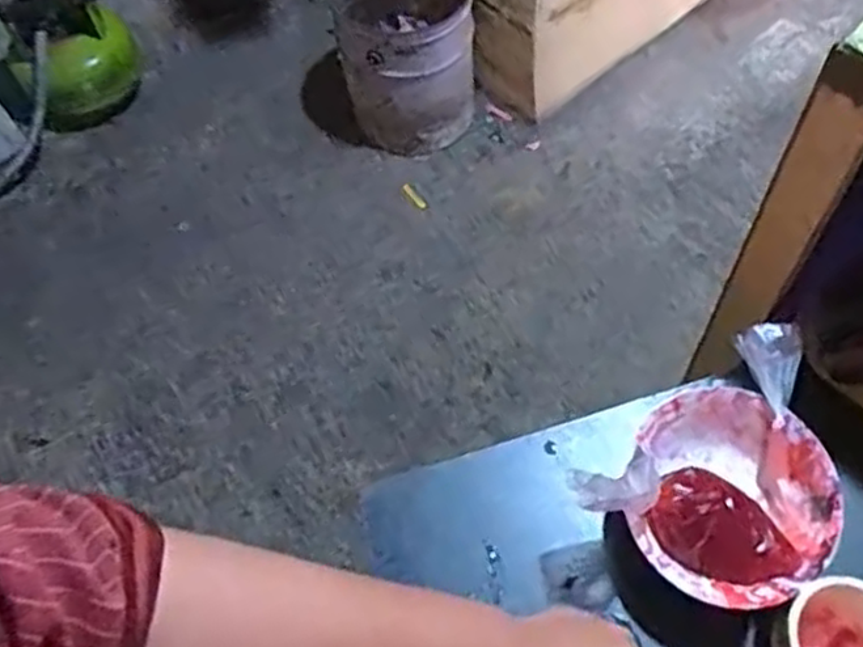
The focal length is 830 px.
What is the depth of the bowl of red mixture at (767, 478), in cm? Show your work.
Endpoints: (734, 386), (736, 610)
True span: about 16.9 cm
Span in the image = sqrt((736 - 734)^2 + (610 - 386)^2) = 224 px
Distance = focal length * true span / span in the image = 830 * 16.9 / 224 = 62.6 cm
